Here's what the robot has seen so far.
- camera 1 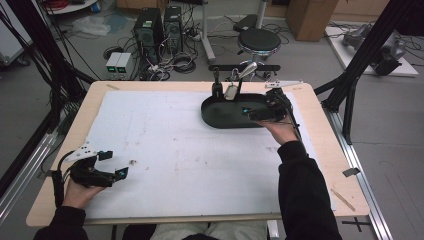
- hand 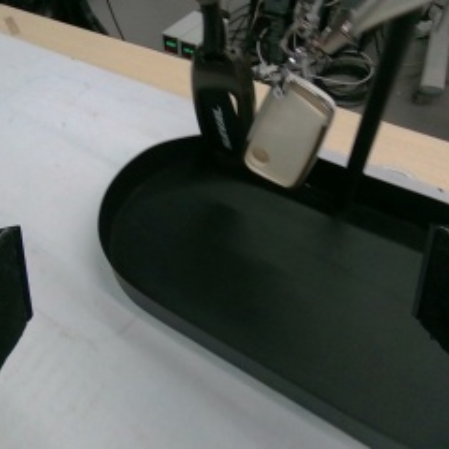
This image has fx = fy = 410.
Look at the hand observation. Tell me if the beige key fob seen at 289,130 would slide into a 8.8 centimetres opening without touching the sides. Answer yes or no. Yes.
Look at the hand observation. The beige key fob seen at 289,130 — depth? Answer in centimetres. 22.0 centimetres.
